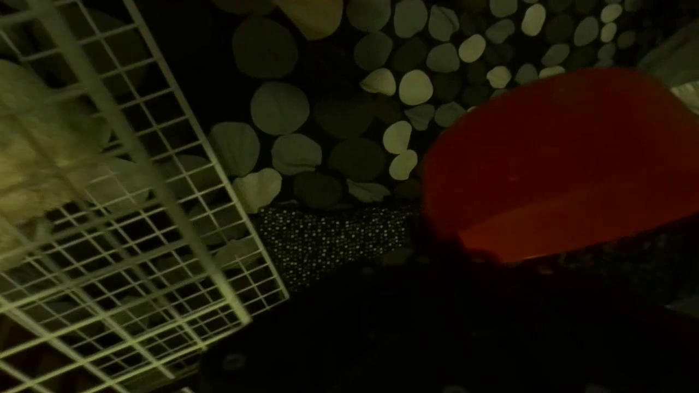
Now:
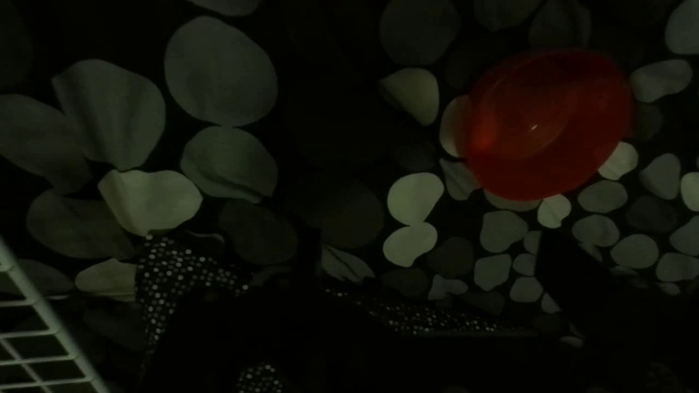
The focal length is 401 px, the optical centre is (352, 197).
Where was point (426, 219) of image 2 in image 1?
[407, 147]
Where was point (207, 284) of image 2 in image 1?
[301, 226]
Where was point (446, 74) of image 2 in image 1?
[392, 67]
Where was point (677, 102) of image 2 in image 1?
[514, 38]
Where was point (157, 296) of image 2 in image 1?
[276, 242]
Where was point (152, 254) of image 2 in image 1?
[265, 220]
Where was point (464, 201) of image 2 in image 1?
[426, 129]
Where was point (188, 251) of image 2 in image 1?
[284, 211]
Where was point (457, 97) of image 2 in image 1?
[401, 76]
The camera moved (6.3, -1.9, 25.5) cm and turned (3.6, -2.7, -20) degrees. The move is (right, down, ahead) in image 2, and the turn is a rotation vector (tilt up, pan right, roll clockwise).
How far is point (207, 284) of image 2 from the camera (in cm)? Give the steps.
Match in image 1: (301, 226)
Lens distortion: small
Without the rotation = (301, 226) rotated by (-3.6, 2.7, 20) degrees = (308, 235)
Shift in x = 308 − 207 = 101 px
Pixels from centre = 308 − 352 = -44 px
Depth = (focal length × move right − pixels from centre × move ahead) ÷ shift = (401 × 6.3 − (-44) × 25.5) ÷ 101 = (2526.3 − (-1122)) ÷ 101 = 3648.3 ÷ 101 = 36.1 cm
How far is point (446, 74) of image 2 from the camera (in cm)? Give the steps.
Match in image 1: (392, 67)
Lens distortion: small
Without the rotation = (392, 67) rotated by (-3.6, 2.7, 20) degrees = (447, 117)
Shift in y = 117 − 74 = 43 px
Pixels from centre = 117 − 197 = -80 px
Depth = (focal length × move down − pixels from centre × move ahead) ÷ shift = (401 × (-1.9) − (-80) × 25.5) ÷ 43 = (-761.9 − (-2040)) ÷ 43 = 1278.1 ÷ 43 = 29.7 cm
